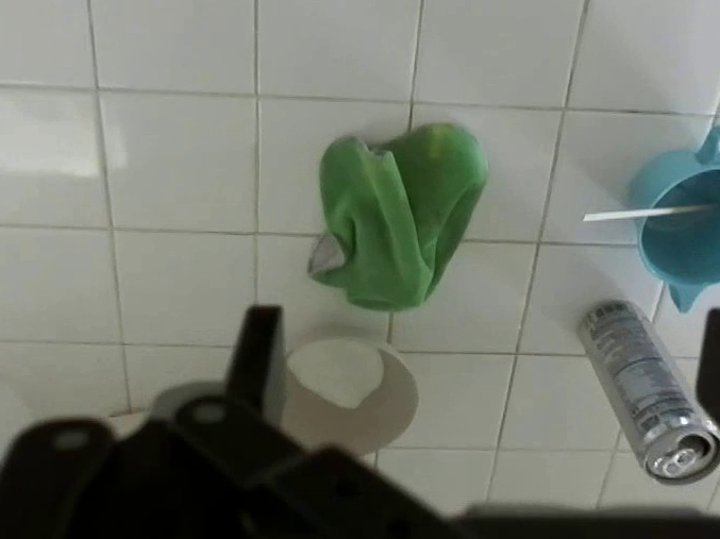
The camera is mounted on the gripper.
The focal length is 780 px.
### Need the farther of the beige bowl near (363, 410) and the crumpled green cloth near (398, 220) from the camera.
The beige bowl, by depth.

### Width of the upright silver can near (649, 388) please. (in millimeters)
Close to 52 millimeters.

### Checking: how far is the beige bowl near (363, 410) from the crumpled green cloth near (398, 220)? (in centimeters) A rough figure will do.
About 19 centimeters.

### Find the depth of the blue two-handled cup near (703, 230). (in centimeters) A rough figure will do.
Close to 60 centimeters.

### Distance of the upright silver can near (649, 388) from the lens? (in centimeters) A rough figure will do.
55 centimeters.

